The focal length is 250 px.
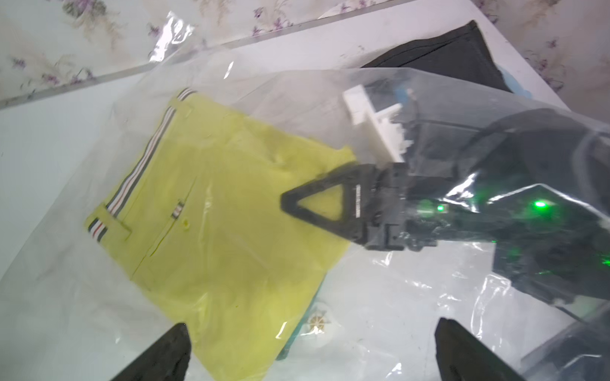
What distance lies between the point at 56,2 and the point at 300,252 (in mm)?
531

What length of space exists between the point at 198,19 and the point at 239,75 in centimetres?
12.1

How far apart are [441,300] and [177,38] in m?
0.660

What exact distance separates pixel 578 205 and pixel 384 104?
15.1cm

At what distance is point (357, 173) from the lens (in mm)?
224

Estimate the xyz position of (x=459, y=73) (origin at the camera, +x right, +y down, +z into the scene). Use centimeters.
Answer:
(26.1, -18.5, 41.0)

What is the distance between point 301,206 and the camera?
23.6 centimetres

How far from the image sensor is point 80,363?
34.8cm

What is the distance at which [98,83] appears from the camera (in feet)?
1.696

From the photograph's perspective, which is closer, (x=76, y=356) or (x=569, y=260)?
(x=569, y=260)

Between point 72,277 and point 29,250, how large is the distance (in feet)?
0.270

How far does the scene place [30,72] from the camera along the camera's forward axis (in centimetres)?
46.8

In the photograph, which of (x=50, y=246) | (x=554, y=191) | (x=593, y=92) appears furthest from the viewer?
(x=593, y=92)

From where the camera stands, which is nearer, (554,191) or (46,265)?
(554,191)

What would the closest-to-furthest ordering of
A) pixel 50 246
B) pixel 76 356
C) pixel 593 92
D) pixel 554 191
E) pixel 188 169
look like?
pixel 554 191
pixel 188 169
pixel 76 356
pixel 50 246
pixel 593 92

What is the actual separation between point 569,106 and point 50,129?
110.4 centimetres

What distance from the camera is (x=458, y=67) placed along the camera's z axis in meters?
0.412

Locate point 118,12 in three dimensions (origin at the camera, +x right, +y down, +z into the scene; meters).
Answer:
(-0.320, -0.287, 0.450)

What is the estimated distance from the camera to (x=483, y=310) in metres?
0.374

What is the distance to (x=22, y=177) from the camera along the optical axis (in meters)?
0.443

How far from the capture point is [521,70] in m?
0.558

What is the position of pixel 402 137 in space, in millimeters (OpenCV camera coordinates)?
(89, -45, 222)
